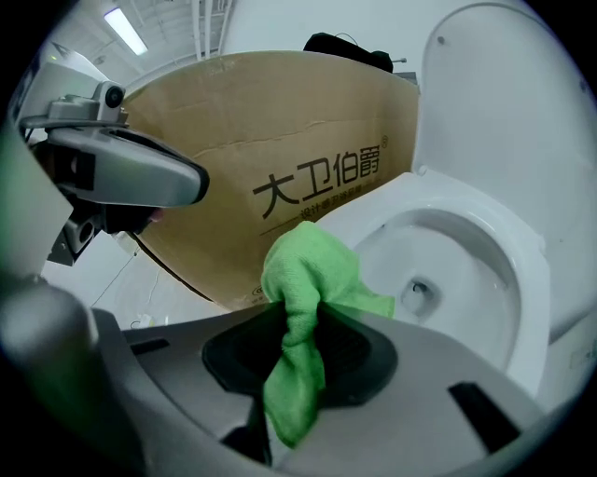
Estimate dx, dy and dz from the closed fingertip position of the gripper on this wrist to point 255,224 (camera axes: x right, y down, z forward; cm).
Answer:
(-8.1, -7.4, 15.4)

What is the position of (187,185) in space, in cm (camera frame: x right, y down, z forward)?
(-6.5, -2.8, 6.6)

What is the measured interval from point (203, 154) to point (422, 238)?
1.432 feet

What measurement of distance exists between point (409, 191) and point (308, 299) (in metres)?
0.255

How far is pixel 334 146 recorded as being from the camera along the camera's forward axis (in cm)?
25.1

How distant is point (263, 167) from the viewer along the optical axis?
21.2cm

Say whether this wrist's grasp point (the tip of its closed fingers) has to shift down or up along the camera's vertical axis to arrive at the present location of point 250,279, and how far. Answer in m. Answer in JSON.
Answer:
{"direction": "down", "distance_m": 0.061}

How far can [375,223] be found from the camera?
180mm

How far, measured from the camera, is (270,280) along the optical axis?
100mm

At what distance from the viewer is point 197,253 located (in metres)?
0.230

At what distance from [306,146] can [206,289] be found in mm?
374

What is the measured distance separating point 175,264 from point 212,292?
11.9cm

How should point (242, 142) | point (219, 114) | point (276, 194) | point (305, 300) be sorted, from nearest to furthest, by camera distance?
point (305, 300) < point (219, 114) < point (242, 142) < point (276, 194)

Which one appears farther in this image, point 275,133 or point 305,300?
point 275,133

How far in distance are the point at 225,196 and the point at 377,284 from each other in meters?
0.333

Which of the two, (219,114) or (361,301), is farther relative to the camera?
(219,114)

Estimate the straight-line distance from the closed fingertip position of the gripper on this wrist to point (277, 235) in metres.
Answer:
0.206

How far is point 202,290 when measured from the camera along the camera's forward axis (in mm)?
282

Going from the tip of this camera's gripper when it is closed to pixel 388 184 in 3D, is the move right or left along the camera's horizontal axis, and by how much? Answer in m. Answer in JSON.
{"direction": "right", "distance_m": 0.172}

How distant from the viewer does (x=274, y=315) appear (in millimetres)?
80

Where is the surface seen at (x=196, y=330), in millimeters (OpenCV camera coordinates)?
(-46, 42, 47)

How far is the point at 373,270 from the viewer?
0.263m

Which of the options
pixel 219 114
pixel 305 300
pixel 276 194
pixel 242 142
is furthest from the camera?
pixel 276 194

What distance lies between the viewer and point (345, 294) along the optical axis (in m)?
0.100

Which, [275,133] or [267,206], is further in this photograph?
[267,206]

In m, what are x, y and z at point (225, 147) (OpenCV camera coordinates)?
(-0.108, -0.124, 0.167)

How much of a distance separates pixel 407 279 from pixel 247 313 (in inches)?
14.40
